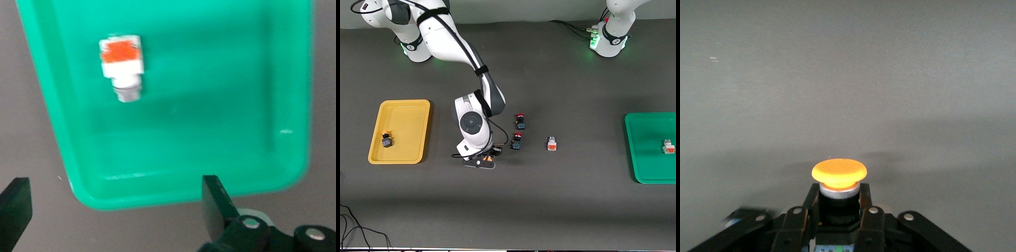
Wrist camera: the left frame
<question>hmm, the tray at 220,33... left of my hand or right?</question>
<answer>right</answer>
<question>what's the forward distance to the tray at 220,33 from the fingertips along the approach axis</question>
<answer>I'd say 5.9 inches.</answer>
